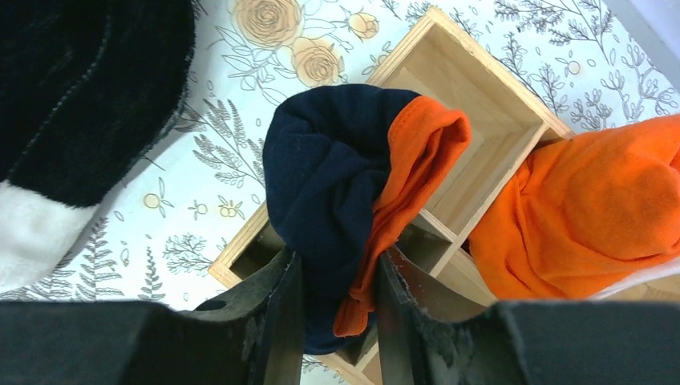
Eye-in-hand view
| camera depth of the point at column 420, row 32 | 16.5 cm |
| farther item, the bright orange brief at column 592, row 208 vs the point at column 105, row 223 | The point at column 105, row 223 |
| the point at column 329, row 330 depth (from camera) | 12.7 cm |
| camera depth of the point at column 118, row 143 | 16.0 cm |
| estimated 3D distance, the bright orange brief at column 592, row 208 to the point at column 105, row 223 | 23.6 cm |
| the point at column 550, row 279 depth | 15.2 cm |
